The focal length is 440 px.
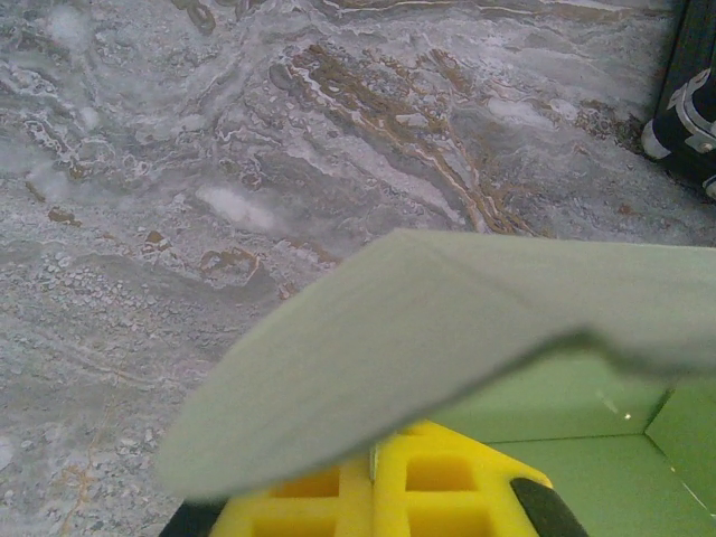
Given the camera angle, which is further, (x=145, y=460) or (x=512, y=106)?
(x=512, y=106)

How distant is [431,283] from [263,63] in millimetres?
184

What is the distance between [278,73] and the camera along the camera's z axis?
207 millimetres

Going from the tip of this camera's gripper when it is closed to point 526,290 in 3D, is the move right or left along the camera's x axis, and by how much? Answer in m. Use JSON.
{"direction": "right", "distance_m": 0.019}

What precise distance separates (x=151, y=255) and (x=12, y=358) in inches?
2.18

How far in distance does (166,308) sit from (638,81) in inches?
11.60

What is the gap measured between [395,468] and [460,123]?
19.4 centimetres

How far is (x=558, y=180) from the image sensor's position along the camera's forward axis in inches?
8.94

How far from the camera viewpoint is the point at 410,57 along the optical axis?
0.230 metres

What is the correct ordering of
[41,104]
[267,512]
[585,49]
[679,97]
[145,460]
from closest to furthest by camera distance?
1. [267,512]
2. [145,460]
3. [41,104]
4. [679,97]
5. [585,49]

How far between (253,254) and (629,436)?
0.166 meters

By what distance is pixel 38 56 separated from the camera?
0.182m

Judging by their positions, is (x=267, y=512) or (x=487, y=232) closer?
(x=267, y=512)

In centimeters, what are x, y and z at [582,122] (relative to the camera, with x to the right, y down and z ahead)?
(12.3, -8.2, 24.5)

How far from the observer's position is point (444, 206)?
206 millimetres

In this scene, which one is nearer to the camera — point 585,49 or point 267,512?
point 267,512

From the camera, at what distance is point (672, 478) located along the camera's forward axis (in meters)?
0.161

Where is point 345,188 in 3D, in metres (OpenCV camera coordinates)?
(-0.008, -0.036, 0.196)

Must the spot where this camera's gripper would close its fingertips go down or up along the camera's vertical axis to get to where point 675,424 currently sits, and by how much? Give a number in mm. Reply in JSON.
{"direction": "down", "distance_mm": 24}

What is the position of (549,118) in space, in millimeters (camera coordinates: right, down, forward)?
(102, -83, 240)

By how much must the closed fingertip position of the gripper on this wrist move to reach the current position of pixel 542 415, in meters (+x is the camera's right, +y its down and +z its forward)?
(0.064, 0.019, 0.067)

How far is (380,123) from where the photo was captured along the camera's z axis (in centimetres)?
21.2

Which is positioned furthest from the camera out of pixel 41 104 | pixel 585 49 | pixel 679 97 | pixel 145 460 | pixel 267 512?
pixel 585 49

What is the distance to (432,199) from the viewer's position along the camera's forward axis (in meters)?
0.205

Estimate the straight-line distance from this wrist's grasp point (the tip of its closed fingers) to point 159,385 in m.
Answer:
0.096

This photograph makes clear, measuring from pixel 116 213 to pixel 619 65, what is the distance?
29.2 cm

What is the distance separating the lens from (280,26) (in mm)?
217
